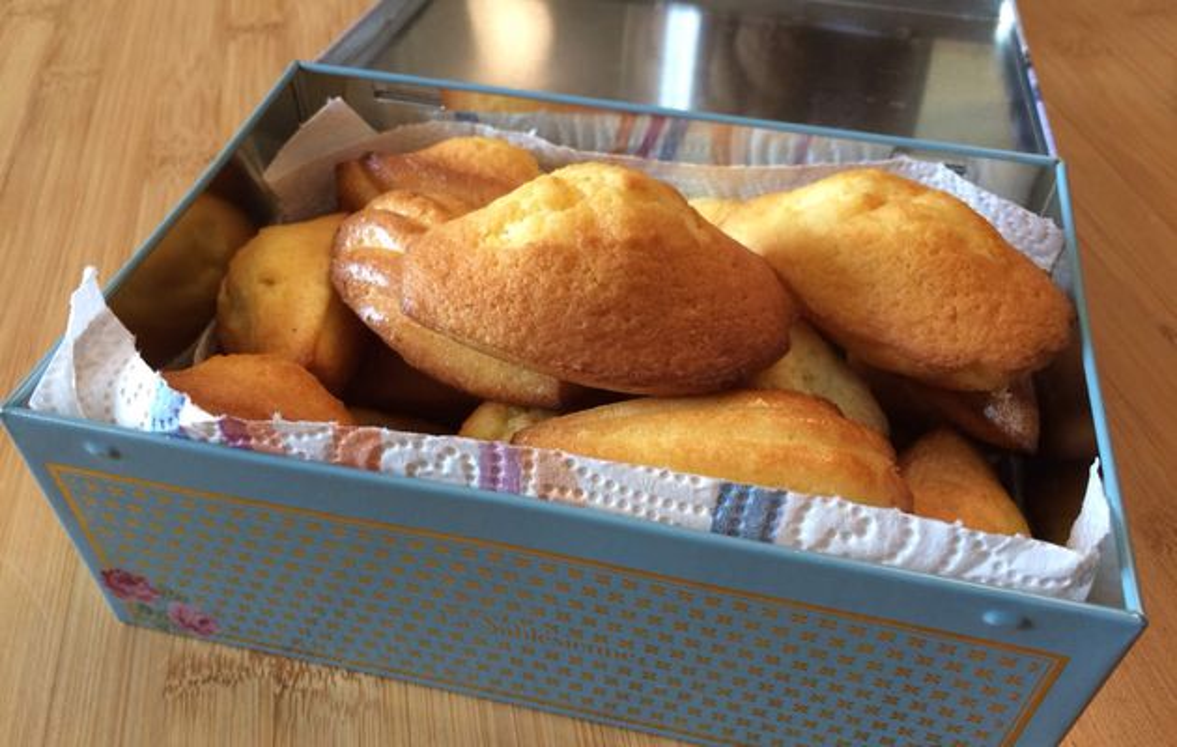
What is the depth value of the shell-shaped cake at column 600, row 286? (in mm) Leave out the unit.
275
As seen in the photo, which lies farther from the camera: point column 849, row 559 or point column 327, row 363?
point column 327, row 363
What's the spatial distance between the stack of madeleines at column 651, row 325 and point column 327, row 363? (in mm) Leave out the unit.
74
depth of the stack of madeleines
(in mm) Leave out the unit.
276
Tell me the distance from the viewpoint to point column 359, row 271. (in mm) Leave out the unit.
310
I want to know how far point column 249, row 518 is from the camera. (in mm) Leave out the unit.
272
